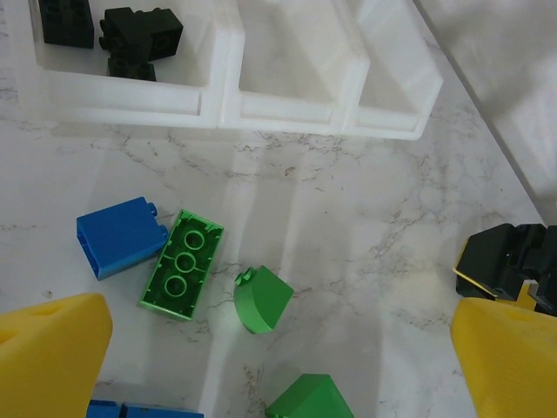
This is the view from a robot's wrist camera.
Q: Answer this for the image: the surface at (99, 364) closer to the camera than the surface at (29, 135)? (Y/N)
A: Y
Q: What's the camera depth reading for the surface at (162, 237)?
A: roughly 201 millimeters
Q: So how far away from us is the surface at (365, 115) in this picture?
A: roughly 325 millimeters
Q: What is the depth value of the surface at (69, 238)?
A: roughly 206 millimeters
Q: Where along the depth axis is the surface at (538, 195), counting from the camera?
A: roughly 553 millimeters
